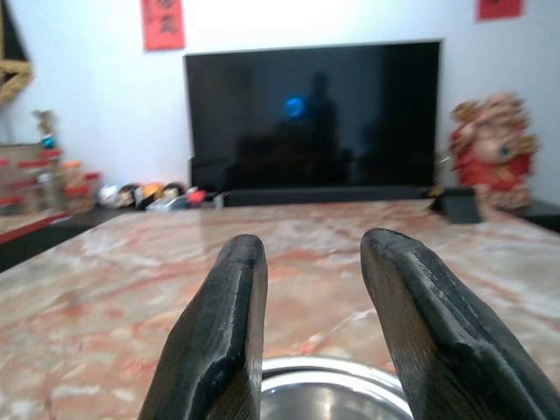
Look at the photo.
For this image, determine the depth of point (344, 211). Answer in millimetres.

approx. 803 millimetres

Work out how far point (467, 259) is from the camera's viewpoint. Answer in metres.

approx. 0.488 metres

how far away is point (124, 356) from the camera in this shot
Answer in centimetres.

approx. 31.9 centimetres

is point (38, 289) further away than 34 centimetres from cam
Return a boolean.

true

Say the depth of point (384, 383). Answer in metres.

approx. 0.201 metres

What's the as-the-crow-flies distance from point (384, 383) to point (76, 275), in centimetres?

approx. 47.8 centimetres

